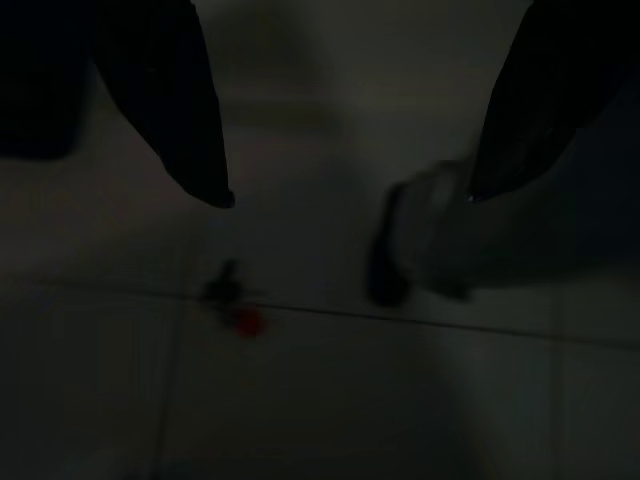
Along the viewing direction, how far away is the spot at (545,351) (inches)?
23 inches.

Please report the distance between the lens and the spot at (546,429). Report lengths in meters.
0.59 meters.

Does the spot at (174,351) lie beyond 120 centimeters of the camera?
No.

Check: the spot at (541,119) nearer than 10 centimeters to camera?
Yes.

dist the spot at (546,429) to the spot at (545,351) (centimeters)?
12 centimeters.

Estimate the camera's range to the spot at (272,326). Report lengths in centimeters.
59 centimeters.

